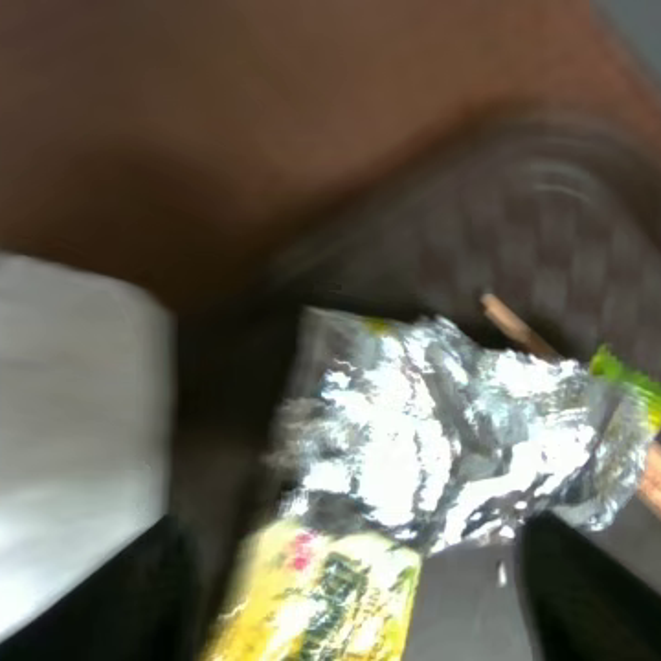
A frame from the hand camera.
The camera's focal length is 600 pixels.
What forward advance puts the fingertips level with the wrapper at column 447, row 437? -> 58mm.
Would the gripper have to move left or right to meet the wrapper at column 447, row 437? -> Right.
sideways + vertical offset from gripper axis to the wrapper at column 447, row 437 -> 24mm to the right and 22mm down.
